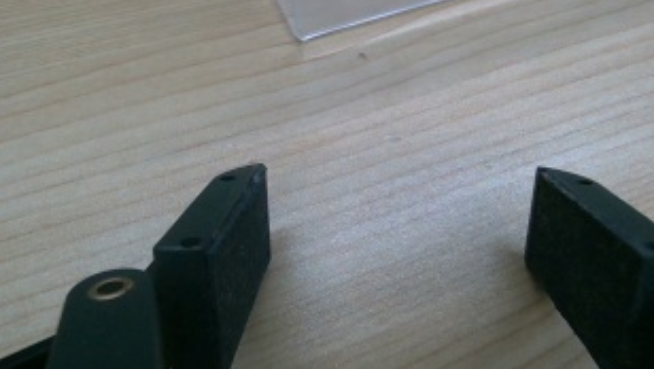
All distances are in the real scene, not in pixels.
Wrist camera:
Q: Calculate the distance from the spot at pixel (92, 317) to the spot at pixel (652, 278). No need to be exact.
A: Close to 9cm.
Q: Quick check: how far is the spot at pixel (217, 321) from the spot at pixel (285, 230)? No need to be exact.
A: approx 7cm
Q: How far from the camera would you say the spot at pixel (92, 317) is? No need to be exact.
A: The depth is 6cm.
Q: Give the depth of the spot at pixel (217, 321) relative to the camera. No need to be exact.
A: Roughly 8cm from the viewpoint.
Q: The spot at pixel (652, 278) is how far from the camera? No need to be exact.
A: Roughly 7cm.
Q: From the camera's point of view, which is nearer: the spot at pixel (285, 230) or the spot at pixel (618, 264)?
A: The spot at pixel (618, 264), I think.
